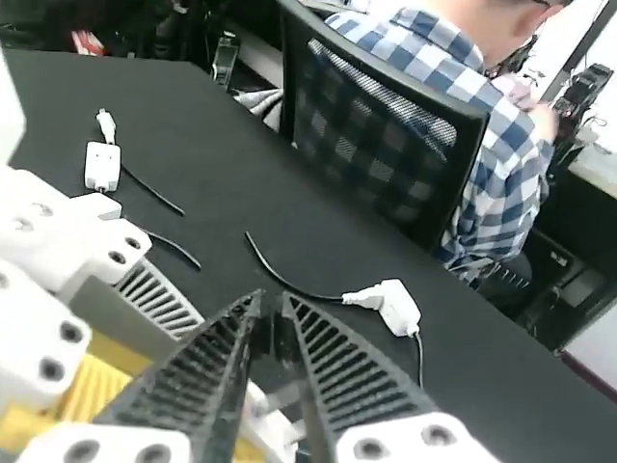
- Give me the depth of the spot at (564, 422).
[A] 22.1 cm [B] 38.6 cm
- [B]
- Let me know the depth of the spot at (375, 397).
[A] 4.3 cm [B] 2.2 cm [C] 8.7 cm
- [C]
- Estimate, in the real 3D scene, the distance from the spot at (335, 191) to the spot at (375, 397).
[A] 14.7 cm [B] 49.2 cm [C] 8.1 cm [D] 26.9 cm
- [B]
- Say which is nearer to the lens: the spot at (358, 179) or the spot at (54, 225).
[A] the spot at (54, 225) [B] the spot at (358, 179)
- [A]
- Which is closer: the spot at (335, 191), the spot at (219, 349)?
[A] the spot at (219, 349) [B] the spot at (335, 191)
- [A]
